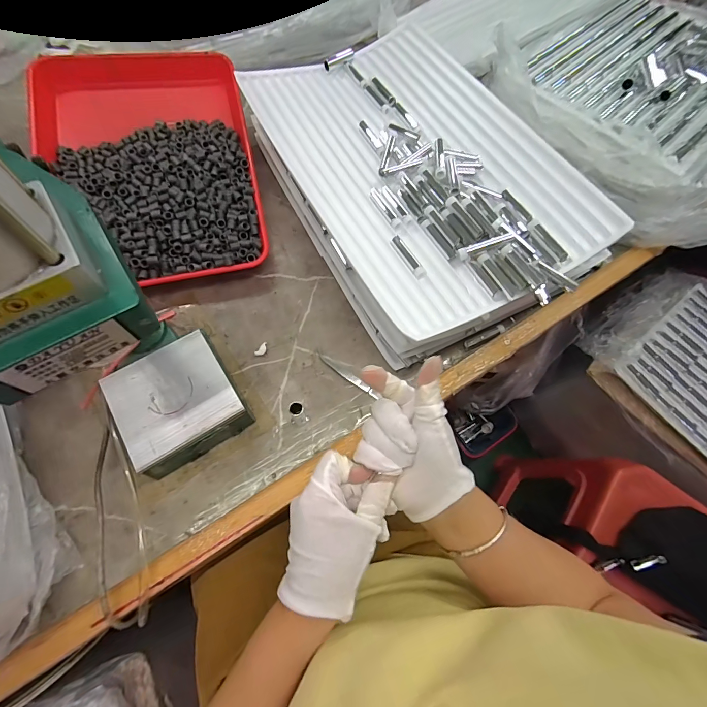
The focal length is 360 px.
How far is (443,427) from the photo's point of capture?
290 mm

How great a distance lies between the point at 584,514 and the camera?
613 millimetres

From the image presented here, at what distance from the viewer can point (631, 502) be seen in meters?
0.59

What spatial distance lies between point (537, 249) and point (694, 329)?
57.0cm

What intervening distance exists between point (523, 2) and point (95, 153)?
0.86 metres

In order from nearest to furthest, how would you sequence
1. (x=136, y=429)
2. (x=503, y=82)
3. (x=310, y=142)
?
(x=136, y=429) → (x=310, y=142) → (x=503, y=82)

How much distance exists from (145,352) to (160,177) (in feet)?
0.91

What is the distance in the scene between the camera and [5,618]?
27.8cm

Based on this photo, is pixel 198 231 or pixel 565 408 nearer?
pixel 198 231

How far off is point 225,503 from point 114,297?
0.27 meters

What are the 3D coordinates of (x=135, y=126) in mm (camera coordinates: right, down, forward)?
(-345, -359, 570)

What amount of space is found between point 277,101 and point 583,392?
870 millimetres

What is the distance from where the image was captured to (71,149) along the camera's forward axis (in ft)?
1.78

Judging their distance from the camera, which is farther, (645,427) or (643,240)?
(645,427)

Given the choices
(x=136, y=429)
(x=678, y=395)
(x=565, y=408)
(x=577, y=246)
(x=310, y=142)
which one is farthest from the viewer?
(x=565, y=408)

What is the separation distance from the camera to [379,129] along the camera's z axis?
526 mm

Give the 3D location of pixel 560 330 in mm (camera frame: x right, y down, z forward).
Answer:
(392, -44, 680)

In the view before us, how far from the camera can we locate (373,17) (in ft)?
2.53

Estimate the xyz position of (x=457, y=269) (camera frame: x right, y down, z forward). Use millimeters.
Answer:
(126, -101, 436)

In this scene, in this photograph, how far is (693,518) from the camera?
1.873 feet

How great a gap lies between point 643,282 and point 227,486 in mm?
924

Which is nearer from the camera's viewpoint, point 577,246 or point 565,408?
point 577,246

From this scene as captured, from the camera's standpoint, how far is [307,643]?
264 mm
